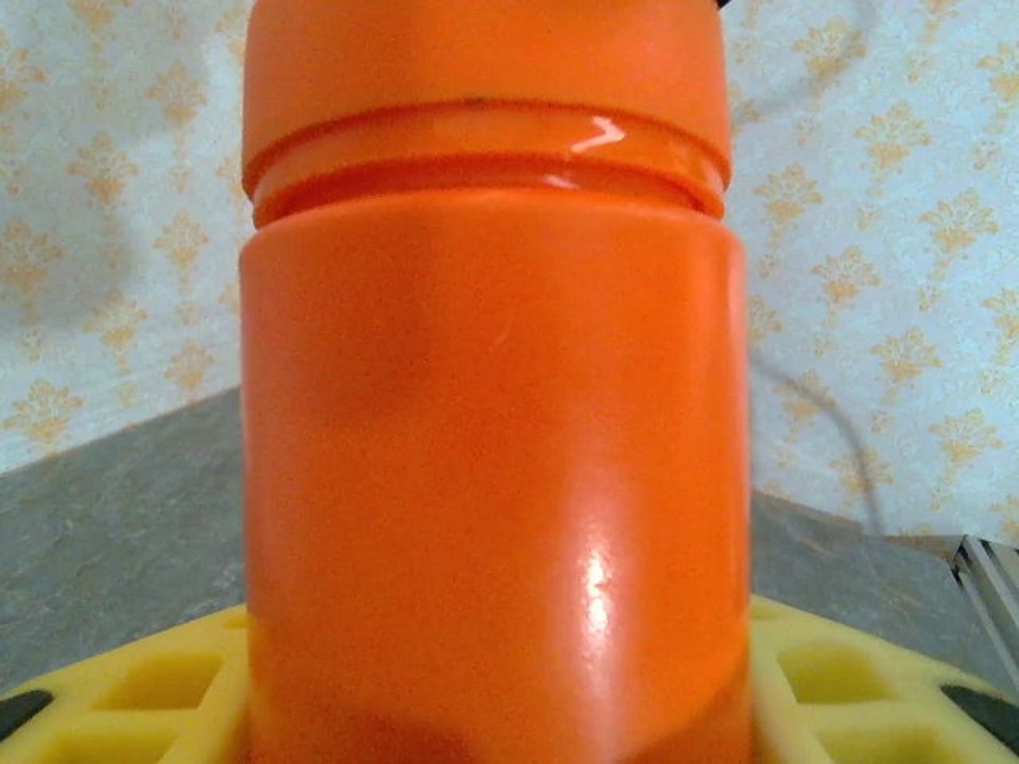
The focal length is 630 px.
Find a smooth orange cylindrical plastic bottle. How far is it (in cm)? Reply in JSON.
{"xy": [494, 266], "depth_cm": 4.8}
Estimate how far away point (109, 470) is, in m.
0.50
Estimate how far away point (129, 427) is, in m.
0.57
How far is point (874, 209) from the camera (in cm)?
55.7
